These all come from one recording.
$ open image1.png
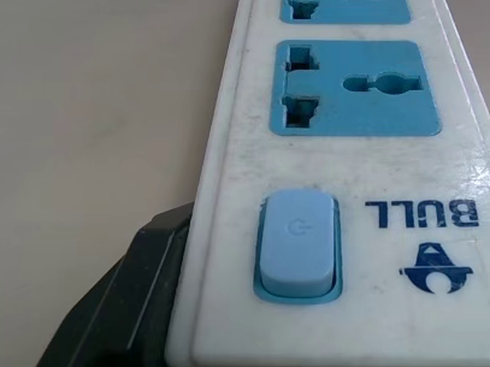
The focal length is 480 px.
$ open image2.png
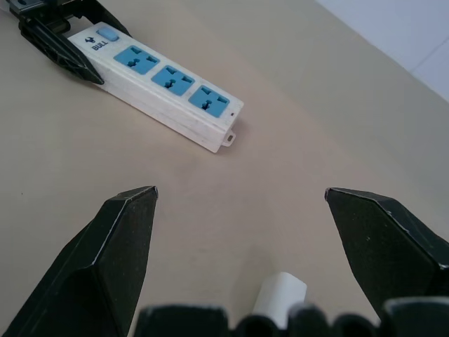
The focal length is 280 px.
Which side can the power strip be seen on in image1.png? right
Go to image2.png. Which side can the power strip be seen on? left
